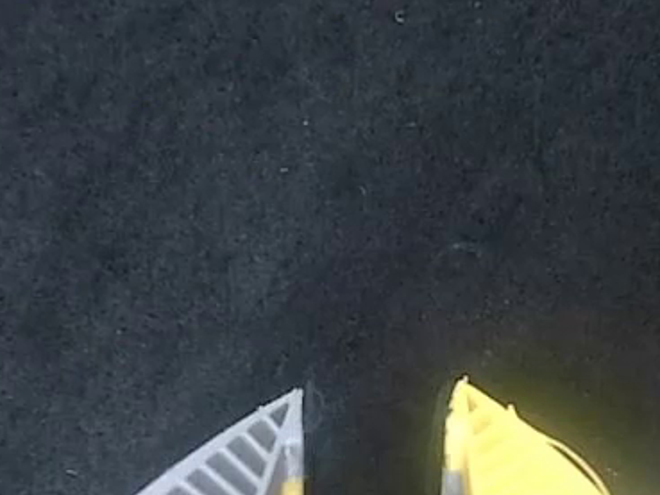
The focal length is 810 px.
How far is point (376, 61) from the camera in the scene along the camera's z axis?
15.3cm

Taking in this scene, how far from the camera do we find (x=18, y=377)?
0.15 meters

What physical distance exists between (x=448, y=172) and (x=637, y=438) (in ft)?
0.21

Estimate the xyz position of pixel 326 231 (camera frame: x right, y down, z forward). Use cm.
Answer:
(-0.1, -0.3, 15.2)

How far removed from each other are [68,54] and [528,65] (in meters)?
0.08

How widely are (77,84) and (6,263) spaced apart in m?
0.04

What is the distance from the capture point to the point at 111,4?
153 mm

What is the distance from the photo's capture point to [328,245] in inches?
5.99

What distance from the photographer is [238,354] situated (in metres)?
0.15

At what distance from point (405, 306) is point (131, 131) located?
59 millimetres

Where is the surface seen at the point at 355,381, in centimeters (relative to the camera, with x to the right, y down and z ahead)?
(0.5, 2.5, 15.2)

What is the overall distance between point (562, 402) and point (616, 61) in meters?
0.07

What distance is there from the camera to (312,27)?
0.503 feet

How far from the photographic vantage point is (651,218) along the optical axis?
153 millimetres

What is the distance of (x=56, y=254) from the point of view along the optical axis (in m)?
0.15

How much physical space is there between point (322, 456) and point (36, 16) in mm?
94

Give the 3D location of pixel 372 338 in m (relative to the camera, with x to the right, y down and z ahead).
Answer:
(0.008, 0.017, 0.152)

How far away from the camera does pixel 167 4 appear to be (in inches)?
6.03
